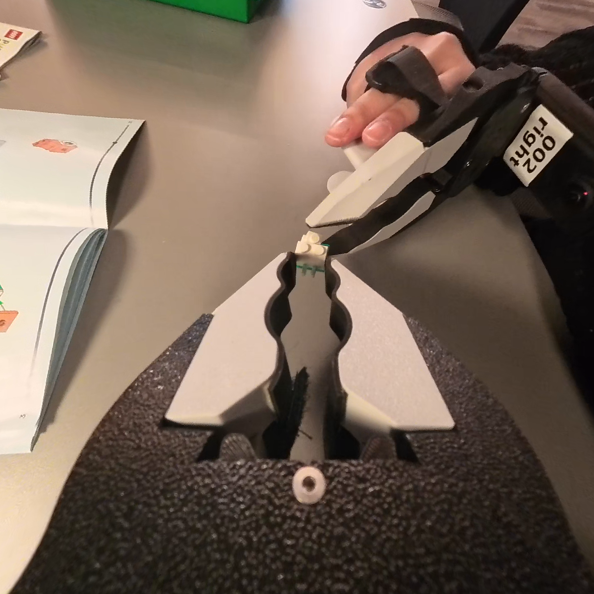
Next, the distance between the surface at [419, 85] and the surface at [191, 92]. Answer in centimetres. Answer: Approximately 23 cm.
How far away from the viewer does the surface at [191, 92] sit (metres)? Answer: It's roughly 0.27 m from the lens.
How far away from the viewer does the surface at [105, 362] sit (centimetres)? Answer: Close to 16 cm.
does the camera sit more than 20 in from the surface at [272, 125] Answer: no
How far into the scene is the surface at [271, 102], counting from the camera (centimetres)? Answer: 28 cm from the camera.
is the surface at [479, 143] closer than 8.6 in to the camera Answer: yes
